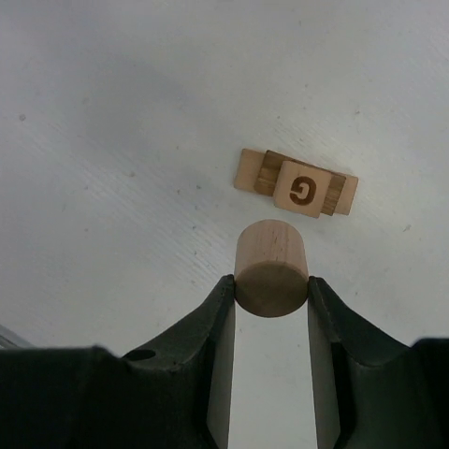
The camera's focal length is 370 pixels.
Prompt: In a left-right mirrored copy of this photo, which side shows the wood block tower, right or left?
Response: left

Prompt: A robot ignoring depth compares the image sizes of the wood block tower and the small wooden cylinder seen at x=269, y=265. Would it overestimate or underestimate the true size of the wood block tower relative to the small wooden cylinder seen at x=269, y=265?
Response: underestimate

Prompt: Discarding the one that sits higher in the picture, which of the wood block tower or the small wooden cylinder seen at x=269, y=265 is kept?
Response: the small wooden cylinder

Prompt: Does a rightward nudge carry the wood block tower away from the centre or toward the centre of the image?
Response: away from the centre

